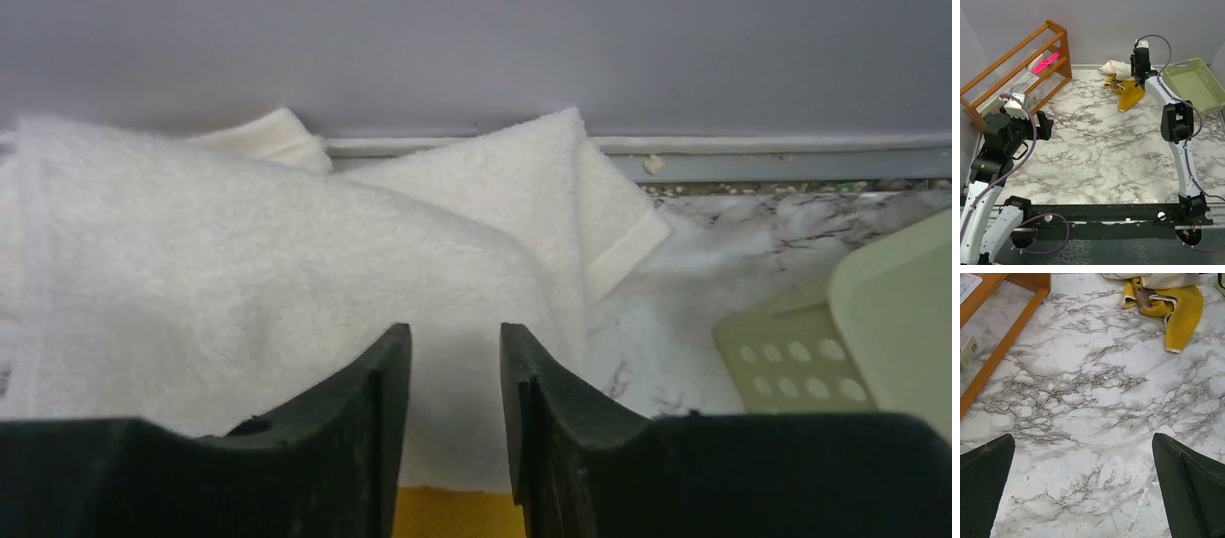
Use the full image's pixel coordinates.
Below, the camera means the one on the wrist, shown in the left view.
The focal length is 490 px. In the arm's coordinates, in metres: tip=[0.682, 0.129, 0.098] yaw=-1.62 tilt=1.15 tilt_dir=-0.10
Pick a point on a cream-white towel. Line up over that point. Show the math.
Cream-white towel: pixel (258, 281)
Going straight down, the gripper lands at: (450, 343)
Offset right in the image ≈ -0.069 m
Offset up in the image ≈ 0.022 m
Image right, in the arm's axes = (cos(yaw), sin(yaw)) = (cos(-1.62), sin(-1.62)) = (-0.049, -0.999)
Image up, in the arm's axes = (-sin(yaw), cos(yaw)) = (0.999, -0.049)
Move = offset right × image right + offset up × image up = -0.069 × (-0.049, -0.999) + 0.022 × (0.999, -0.049) = (0.025, 0.068) m
Target = tip + move = (0.682, 0.129) + (0.025, 0.068) = (0.707, 0.197) m
Length of the move = √(0.025² + 0.068²) = 0.072 m
Lined up before the move (within 0.02 m)? 0.072 ≥ 0.02, so no
